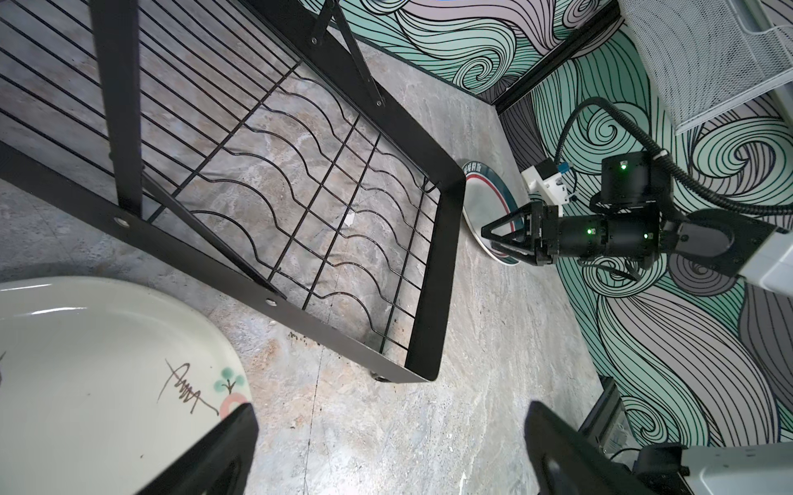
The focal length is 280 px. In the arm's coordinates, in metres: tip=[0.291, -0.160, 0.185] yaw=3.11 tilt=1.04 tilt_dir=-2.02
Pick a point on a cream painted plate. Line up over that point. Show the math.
Cream painted plate: at (122, 375)
Going straight down, the gripper lands at: (263, 405)
Error right in the picture ≈ -0.092 m
Error up in the picture ≈ 0.018 m
Picture right, in the arm's axes = (cos(yaw), sin(yaw)) = (cos(3.11), sin(3.11)) = (-1.000, 0.032)
Picture up, in the arm's axes = (-sin(yaw), cos(yaw)) = (-0.032, -1.000)
Move = error right × picture right + error up × picture up = -0.092 × (-1.000, 0.032) + 0.018 × (-0.032, -1.000) = (0.091, -0.021) m
Goal = tip + move = (0.291, -0.160) + (0.091, -0.021) = (0.382, -0.181) m
Distance to move = √(0.091² + (-0.021)²) = 0.093 m
Lined up to begin with (within 0.02 m)? 0.093 ≥ 0.02, so no
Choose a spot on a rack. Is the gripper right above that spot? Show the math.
Rack: at (213, 136)
Going straight down, the gripper lands at: (263, 405)
Error right in the picture ≈ -0.086 m
Error up in the picture ≈ 0.210 m
Picture right, in the arm's axes = (cos(yaw), sin(yaw)) = (cos(3.11), sin(3.11)) = (-1.000, 0.032)
Picture up, in the arm's axes = (-sin(yaw), cos(yaw)) = (-0.032, -1.000)
Move = error right × picture right + error up × picture up = -0.086 × (-1.000, 0.032) + 0.210 × (-0.032, -1.000) = (0.079, -0.213) m
Goal = tip + move = (0.291, -0.160) + (0.079, -0.213) = (0.370, -0.373) m
Distance to move = √(0.079² + (-0.213)²) = 0.227 m
Lined up (within 0.02 m)? 0.227 ≥ 0.02, so no
